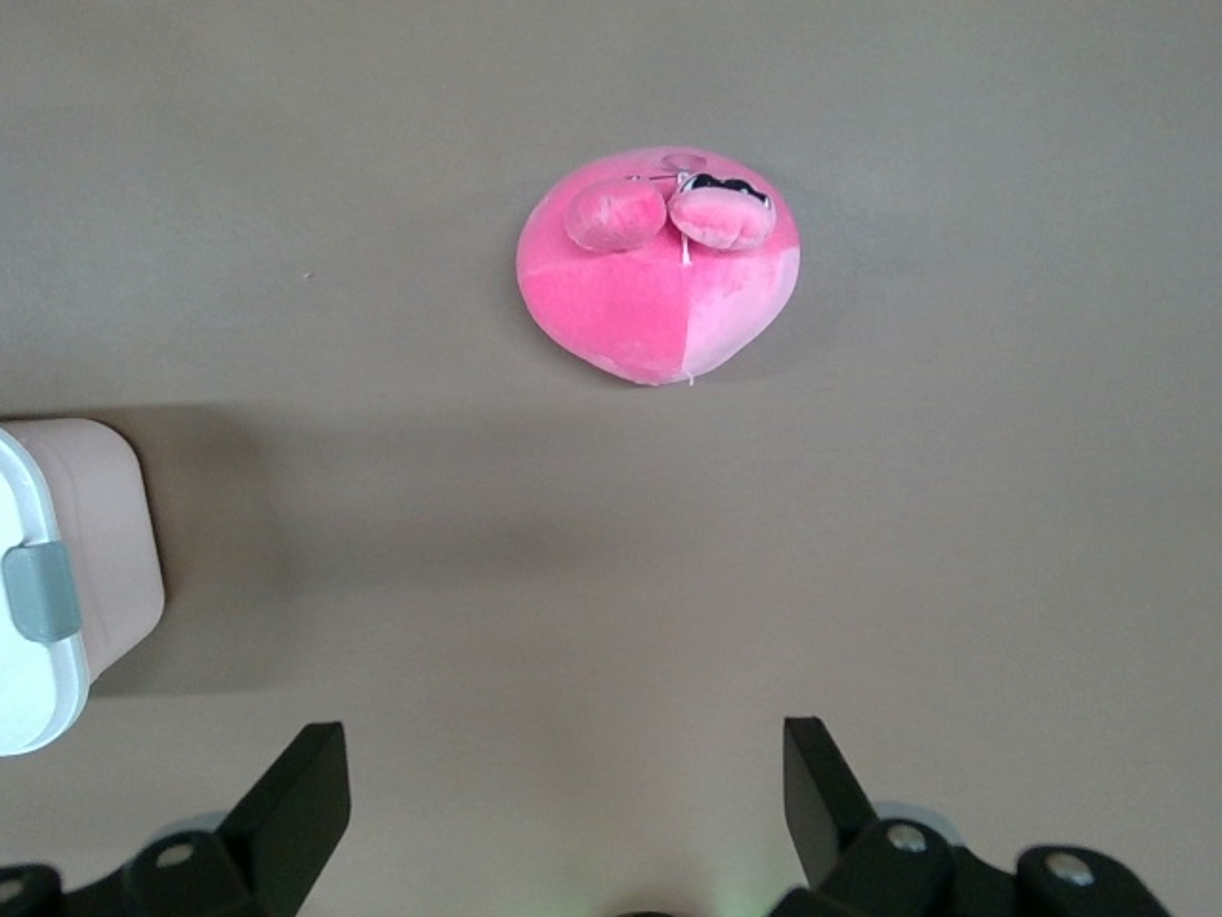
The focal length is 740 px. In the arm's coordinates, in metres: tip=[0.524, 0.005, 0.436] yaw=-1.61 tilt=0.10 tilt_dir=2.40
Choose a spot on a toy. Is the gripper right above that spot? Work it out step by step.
Toy: at (659, 253)
Spot straight below the gripper: (631, 431)
Error right in the picture ≈ 0.022 m
Error up in the picture ≈ 0.126 m
Picture right, in the arm's axes = (cos(yaw), sin(yaw)) = (cos(-1.61), sin(-1.61)) = (-0.039, -0.999)
Picture up, in the arm's axes = (-sin(yaw), cos(yaw)) = (0.999, -0.039)
Move = error right · picture right + error up · picture up = 0.022 · (-0.039, -0.999) + 0.126 · (0.999, -0.039) = (0.125, -0.027) m
Goal = tip + move = (0.524, 0.005) + (0.125, -0.027) = (0.649, -0.022) m
Distance to move = √(0.125² + (-0.027)²) = 0.128 m
Lined up (within 0.02 m)? 0.128 ≥ 0.02, so no
